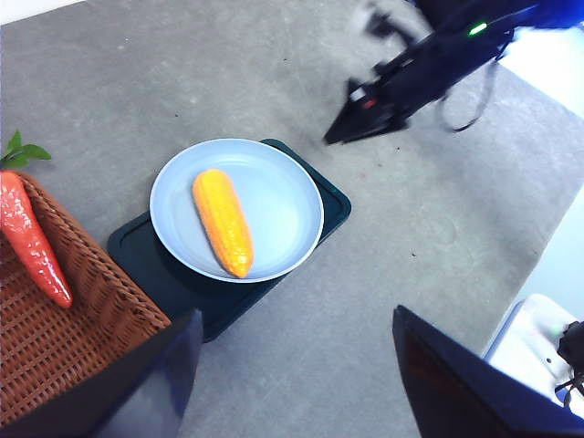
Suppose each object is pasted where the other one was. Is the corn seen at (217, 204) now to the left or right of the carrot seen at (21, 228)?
Left.
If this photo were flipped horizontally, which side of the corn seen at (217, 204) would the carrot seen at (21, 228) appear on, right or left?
Right.
